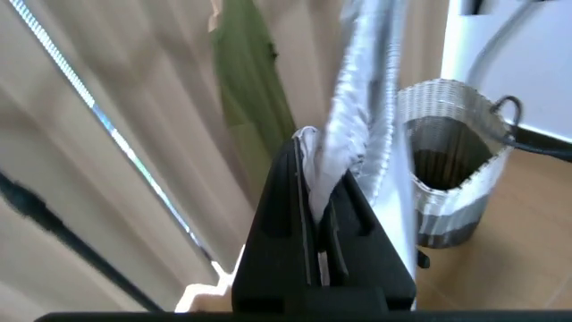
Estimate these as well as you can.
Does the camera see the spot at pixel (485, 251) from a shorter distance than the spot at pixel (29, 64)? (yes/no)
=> no
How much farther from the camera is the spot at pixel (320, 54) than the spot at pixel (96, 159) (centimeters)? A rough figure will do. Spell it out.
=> twenty-three centimetres
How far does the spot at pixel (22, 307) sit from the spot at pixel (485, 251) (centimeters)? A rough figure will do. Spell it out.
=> one hundred thirty-nine centimetres
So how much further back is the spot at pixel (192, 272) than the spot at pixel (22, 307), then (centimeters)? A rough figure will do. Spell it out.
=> twenty-nine centimetres
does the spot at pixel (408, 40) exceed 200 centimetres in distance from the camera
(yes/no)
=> no
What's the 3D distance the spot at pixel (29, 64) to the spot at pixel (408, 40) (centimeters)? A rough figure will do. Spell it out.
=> one hundred eleven centimetres
